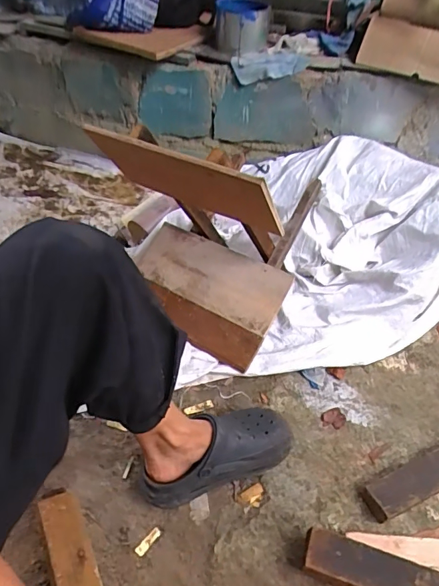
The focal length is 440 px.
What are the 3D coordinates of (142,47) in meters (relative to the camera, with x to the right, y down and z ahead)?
(-0.215, -0.686, 1.228)

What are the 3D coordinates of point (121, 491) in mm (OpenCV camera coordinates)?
(-172, 348, 772)

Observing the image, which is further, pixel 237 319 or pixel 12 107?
pixel 12 107

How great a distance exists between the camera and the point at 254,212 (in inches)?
29.29

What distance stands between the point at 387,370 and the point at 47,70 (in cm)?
133.1

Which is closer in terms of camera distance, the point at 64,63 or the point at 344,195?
the point at 344,195

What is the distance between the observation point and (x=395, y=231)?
3.538ft

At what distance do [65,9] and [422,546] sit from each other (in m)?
1.691

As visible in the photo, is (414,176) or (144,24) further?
(144,24)

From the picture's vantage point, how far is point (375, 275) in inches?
39.93

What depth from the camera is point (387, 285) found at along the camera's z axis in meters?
1.005

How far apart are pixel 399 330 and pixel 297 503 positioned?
0.465 m

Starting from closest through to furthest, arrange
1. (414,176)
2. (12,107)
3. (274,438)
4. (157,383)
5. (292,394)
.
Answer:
(157,383), (274,438), (292,394), (414,176), (12,107)

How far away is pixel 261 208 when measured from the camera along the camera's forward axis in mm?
713

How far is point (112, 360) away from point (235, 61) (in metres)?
1.126

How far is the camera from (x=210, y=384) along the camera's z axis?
0.917m

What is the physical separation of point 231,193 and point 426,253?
0.549 metres

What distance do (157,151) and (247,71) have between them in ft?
2.332

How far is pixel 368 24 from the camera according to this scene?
1.253 meters

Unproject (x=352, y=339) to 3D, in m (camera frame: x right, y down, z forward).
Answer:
(0.292, 0.102, 0.964)

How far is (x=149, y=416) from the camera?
0.616 metres

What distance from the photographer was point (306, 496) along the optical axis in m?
0.762

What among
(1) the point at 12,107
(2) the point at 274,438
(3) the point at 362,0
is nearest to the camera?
(2) the point at 274,438
